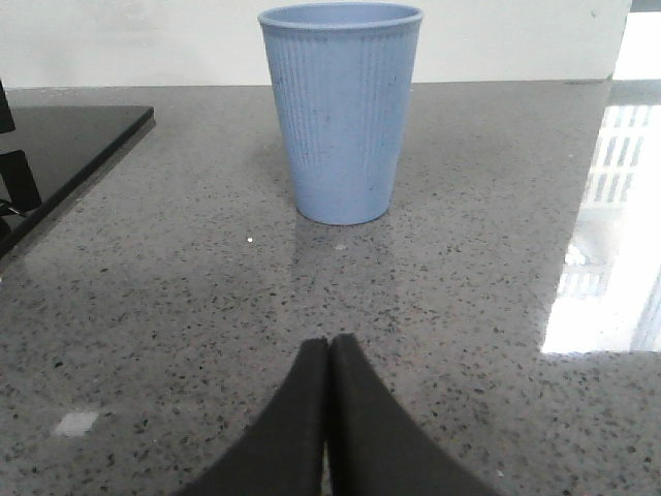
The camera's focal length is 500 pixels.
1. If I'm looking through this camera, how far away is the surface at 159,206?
The depth is 31.0cm.
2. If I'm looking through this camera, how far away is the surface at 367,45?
The depth is 22.5cm.
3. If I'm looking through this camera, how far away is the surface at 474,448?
The depth is 16.2cm.
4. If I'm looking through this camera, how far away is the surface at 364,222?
The depth is 28.7cm.
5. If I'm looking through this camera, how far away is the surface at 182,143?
The depth is 40.6cm.
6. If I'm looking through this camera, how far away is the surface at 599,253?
The depth is 25.8cm.
